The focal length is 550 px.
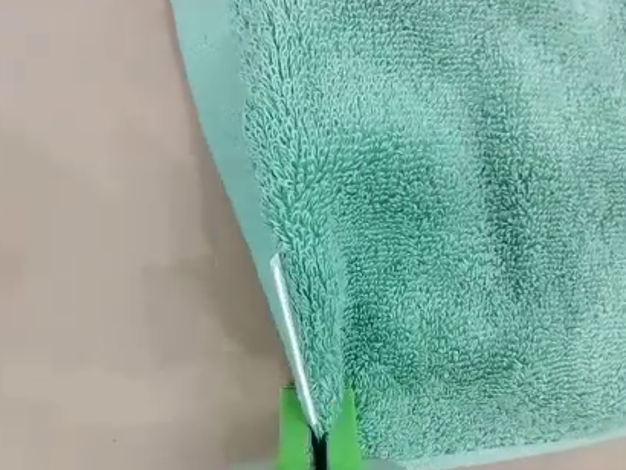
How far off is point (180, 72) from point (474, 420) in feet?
0.398

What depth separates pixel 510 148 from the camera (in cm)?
13.0

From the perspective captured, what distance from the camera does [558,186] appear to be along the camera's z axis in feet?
0.429

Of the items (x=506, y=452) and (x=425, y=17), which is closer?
(x=425, y=17)

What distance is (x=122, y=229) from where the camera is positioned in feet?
0.471

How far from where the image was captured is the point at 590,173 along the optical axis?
0.429ft

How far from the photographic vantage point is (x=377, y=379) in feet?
0.454

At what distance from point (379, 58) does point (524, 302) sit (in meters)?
0.071

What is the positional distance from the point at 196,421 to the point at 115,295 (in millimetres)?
45

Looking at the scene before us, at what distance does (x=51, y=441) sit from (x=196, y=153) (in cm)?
10.4

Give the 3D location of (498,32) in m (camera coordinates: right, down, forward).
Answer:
(0.045, -0.050, 0.125)

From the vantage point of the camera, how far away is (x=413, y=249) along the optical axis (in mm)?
133

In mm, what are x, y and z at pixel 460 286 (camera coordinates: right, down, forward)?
(37, 12, 134)

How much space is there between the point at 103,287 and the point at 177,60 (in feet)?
0.213

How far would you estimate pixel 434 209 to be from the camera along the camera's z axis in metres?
0.132

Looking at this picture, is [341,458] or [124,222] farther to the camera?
[124,222]

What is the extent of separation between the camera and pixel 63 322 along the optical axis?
0.487 feet

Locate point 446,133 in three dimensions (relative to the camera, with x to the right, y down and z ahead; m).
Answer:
(0.032, -0.025, 0.130)

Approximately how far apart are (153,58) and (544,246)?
4.34 inches

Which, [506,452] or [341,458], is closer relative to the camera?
[341,458]

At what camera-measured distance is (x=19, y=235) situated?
143mm
